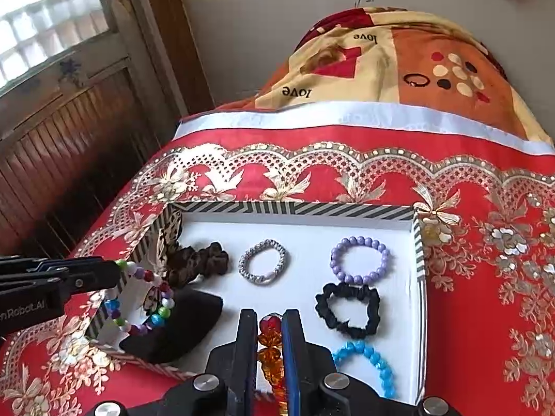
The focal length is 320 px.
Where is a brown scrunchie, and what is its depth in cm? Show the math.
Position in the image: (188, 263)
Opposite edges: (166, 272), (227, 253)
Size in the image = √((227 - 166)² + (272 - 253)²) = 64 px
Actual size ≈ 7.6 cm
Distance = focal length · actual size / size in the image = 320 · 7.6 / 64 = 38.0 cm
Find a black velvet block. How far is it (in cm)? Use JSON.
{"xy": [195, 314], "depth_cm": 30.1}
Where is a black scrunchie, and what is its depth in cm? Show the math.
Position in the image: (343, 291)
Opposite edges: (316, 311), (379, 311)
Size in the image = 379 - 316 = 63 px
Actual size ≈ 6.0 cm
Distance = focal length · actual size / size in the image = 320 · 6.0 / 63 = 30.5 cm
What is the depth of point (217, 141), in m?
0.544
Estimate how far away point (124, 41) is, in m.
0.619
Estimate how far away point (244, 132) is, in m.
0.534
